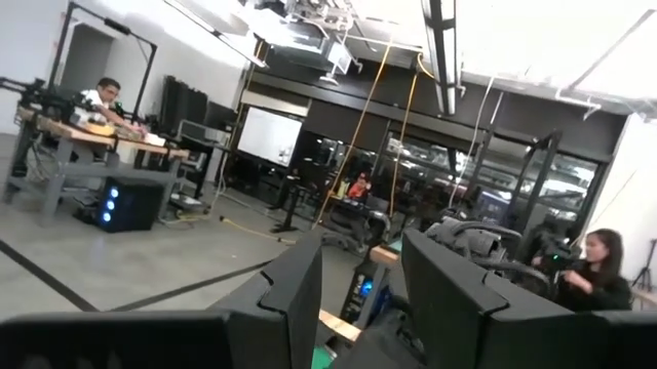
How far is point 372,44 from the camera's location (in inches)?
193.23

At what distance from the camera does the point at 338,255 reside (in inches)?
180.10

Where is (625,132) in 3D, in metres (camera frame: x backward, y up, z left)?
(-4.511, 0.755, -4.028)

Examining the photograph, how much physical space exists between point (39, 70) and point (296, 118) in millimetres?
3313

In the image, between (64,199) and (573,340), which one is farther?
(64,199)

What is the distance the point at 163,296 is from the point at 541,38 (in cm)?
438.5

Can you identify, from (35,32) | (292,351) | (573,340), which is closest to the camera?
(573,340)

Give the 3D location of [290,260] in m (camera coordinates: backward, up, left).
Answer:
(-0.081, -0.018, 0.010)

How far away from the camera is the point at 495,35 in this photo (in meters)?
3.75

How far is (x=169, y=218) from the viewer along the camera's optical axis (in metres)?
3.74

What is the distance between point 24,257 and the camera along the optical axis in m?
2.17

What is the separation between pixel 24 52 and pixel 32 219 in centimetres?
217.9

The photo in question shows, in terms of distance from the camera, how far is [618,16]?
298.8 centimetres

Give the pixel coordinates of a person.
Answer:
[594,272]

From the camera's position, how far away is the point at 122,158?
11.533 feet

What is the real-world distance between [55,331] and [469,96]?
223.01 inches

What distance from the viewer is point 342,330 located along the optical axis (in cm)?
91.2

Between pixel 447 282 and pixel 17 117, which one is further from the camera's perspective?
pixel 17 117
